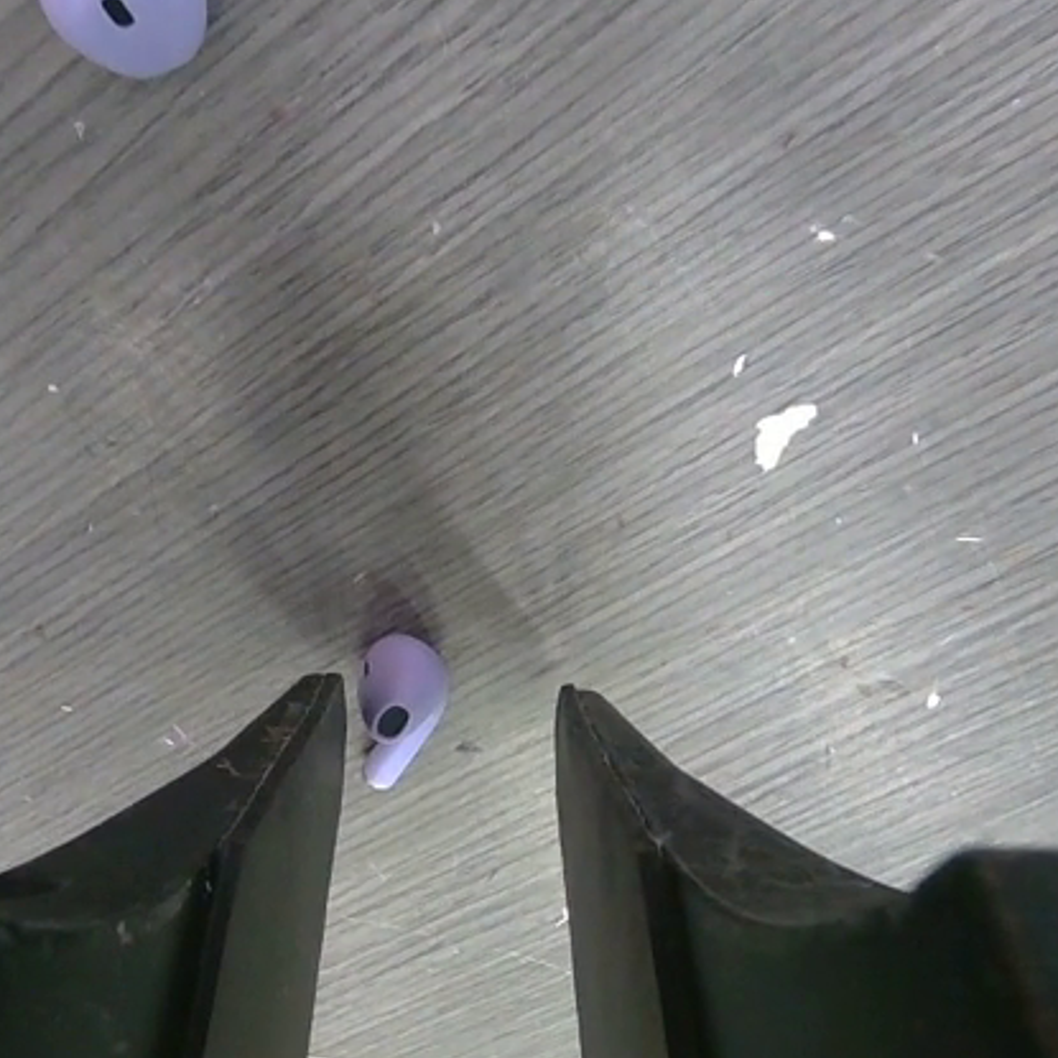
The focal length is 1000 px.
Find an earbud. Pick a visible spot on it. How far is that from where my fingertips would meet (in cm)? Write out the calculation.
Where the fingertips would meet: pixel (444, 699), depth ≈ 14.9 cm
Earbud: pixel (133, 21), depth ≈ 9.6 cm
Forward = object depth - fingertip depth = 9.6 - 14.9 = -5.3 cm
Right of the fingertips ≈ -2.9 cm
Down from the fingertips ≈ -7.2 cm
Distance = √(forward² + right² + down²) = √((-5.3)² + (-2.9)² + (-7.2)²) = 9.4 cm
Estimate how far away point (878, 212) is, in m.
0.120
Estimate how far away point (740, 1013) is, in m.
0.055
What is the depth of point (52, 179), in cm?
11.3
